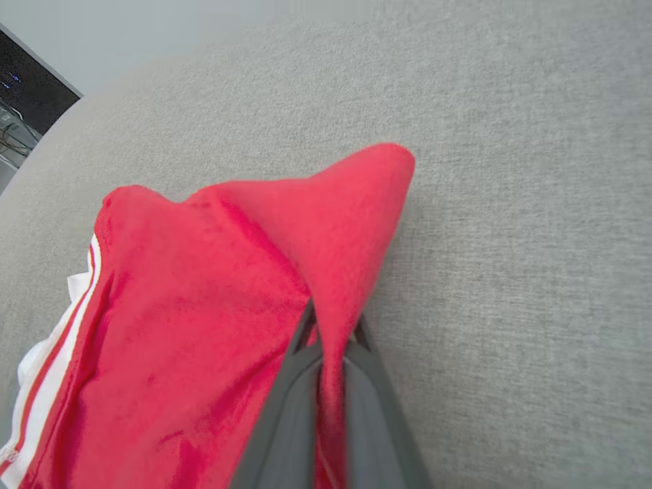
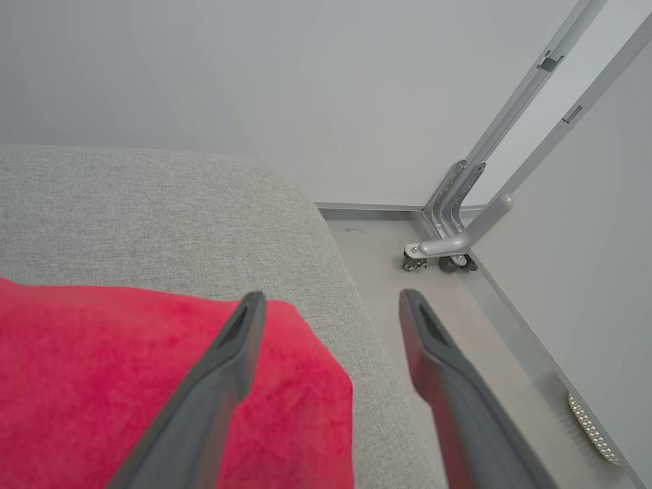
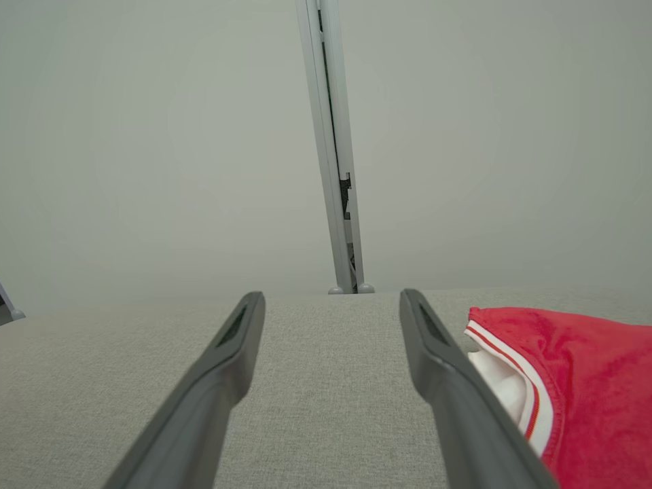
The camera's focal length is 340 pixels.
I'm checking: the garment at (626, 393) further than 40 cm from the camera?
no
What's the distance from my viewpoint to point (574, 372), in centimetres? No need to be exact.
22 cm
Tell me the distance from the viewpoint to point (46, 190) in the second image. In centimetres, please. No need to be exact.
26 cm
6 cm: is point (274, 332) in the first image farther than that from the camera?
yes
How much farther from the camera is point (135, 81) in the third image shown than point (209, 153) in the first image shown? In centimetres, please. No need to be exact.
44 cm
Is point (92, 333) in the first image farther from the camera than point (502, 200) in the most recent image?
no
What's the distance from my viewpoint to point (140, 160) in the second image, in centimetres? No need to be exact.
32 cm
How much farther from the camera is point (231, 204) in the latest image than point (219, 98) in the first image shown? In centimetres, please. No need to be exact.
48 cm
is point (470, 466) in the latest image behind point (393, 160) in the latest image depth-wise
no
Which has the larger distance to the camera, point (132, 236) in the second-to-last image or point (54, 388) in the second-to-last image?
point (132, 236) in the second-to-last image
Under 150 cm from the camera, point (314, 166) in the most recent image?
yes
